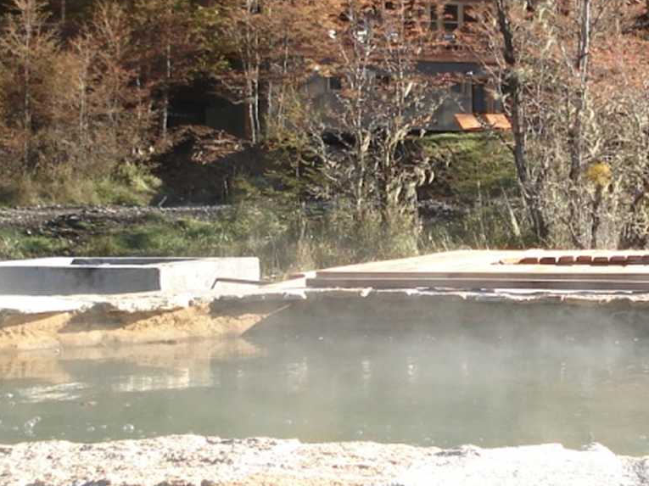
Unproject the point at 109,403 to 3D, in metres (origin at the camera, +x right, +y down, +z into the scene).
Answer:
(-0.74, 0.55, 4.74)

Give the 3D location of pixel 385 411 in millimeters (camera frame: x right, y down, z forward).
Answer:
(206, 561, 4483)

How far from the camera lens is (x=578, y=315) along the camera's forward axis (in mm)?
5695

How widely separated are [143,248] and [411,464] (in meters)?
13.8

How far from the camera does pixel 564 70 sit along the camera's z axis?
472 inches

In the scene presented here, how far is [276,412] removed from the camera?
454 cm

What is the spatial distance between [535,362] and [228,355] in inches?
52.6

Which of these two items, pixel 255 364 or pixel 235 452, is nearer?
pixel 235 452

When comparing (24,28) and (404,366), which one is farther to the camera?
(24,28)

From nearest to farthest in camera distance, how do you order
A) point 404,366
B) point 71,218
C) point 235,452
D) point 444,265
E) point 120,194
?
point 235,452
point 404,366
point 444,265
point 71,218
point 120,194

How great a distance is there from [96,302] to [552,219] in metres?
5.61

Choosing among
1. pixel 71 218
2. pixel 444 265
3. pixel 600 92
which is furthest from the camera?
pixel 71 218

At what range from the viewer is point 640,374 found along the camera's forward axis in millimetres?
4969

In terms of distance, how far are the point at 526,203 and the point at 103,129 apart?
38.1 ft

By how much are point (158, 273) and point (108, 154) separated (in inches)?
590

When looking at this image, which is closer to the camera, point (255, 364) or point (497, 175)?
point (255, 364)

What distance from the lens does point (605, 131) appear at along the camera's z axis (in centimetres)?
1163

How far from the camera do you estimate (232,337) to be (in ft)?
20.0

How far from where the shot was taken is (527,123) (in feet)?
41.9

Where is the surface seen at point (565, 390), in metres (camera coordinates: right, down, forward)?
(0.86, 0.52, 4.72)

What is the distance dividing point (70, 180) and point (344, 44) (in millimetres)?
4754

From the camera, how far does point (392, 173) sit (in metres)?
15.6

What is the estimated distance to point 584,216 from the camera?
10714mm
